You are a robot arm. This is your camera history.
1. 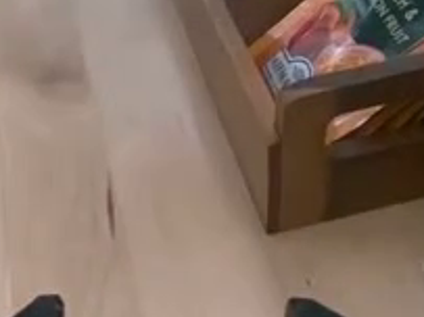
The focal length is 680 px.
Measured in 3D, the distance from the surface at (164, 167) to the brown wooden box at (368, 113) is 9.0 cm.
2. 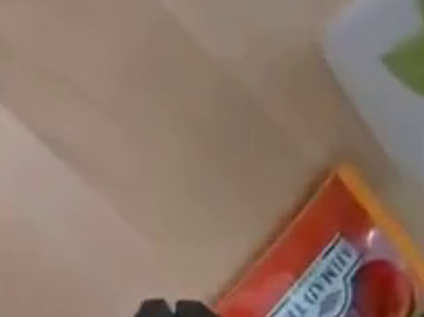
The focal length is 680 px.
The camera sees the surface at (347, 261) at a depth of 19.1 cm.
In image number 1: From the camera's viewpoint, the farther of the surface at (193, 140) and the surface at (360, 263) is the surface at (193, 140).
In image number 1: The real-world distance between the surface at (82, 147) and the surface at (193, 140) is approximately 4.9 cm.
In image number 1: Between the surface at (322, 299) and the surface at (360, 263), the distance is 2.0 cm.
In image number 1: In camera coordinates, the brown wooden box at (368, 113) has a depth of 23.1 cm.
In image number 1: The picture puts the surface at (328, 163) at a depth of 23.8 cm.
